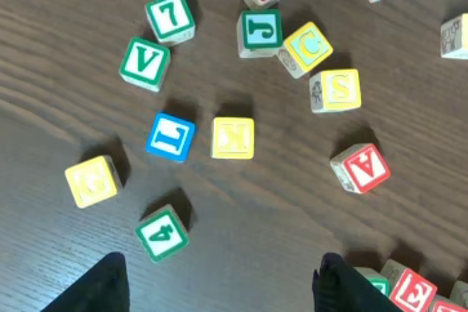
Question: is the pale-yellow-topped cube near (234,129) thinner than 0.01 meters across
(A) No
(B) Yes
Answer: A

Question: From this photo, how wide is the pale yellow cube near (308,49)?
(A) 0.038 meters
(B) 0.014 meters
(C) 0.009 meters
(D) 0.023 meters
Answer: A

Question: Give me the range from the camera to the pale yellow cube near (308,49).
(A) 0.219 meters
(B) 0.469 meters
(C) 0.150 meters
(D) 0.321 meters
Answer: D

